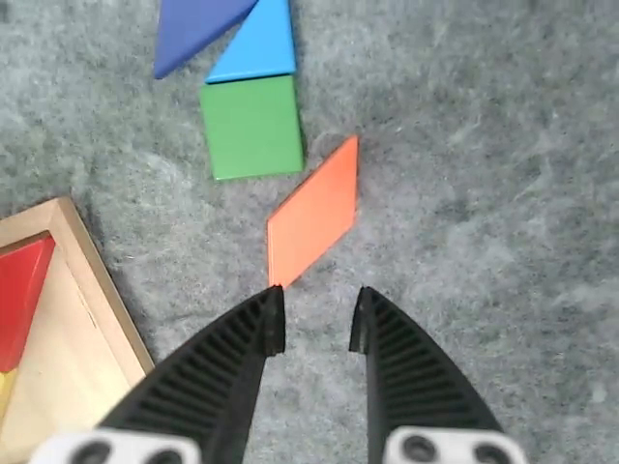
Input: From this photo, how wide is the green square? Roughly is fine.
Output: Around 4 cm.
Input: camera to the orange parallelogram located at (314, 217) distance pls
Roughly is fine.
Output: Around 17 cm.
